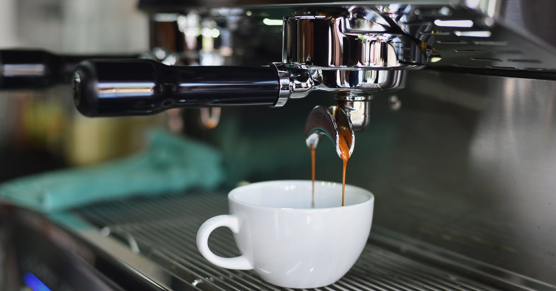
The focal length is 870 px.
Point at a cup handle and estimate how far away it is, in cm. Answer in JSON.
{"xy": [209, 254], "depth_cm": 52.9}
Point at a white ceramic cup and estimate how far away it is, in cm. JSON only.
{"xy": [293, 230], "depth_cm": 51.5}
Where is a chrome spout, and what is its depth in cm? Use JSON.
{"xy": [329, 127], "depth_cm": 53.3}
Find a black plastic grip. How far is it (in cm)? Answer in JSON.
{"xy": [167, 86], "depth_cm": 46.3}
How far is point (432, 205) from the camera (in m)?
0.630
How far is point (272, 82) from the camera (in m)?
0.492
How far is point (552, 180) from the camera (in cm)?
55.2
